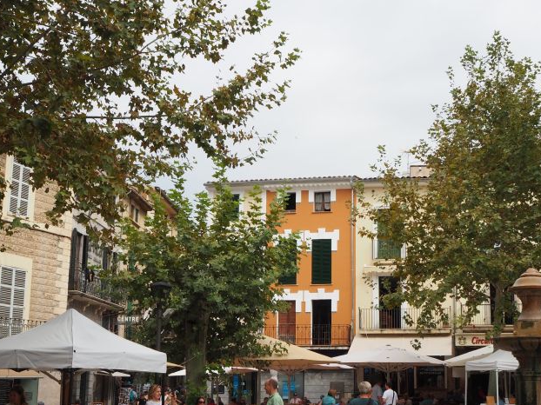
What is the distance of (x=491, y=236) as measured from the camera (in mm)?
21046

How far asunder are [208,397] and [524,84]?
541 inches

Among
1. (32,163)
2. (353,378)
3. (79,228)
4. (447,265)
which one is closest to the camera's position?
(32,163)

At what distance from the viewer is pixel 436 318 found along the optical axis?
32.3m

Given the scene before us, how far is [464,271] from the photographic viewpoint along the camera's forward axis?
2072 cm

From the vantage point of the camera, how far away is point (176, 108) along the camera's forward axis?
12.0 meters

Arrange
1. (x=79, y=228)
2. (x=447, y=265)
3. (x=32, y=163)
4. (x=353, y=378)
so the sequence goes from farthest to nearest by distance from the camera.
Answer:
(x=353, y=378)
(x=79, y=228)
(x=447, y=265)
(x=32, y=163)

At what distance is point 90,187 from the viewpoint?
11.3 m

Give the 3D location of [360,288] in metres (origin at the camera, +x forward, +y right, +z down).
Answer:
(34.96, 4.05, 3.86)

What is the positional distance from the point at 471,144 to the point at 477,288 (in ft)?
14.3

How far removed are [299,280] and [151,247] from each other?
16.3 metres

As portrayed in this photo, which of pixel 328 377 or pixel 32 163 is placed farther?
pixel 328 377

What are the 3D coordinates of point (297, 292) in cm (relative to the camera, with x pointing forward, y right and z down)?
(3603, 123, 416)

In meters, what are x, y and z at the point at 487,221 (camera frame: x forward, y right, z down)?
(20.91, 5.90, 0.50)

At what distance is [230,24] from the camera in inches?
485

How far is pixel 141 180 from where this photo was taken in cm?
1258

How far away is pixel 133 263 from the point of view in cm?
2096

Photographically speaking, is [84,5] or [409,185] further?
[409,185]

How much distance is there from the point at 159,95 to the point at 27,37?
203cm

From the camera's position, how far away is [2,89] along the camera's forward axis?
38.1ft

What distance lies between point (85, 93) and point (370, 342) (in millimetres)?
23142

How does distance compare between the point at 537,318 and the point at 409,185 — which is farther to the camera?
the point at 409,185

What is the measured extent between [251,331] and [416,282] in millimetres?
5235
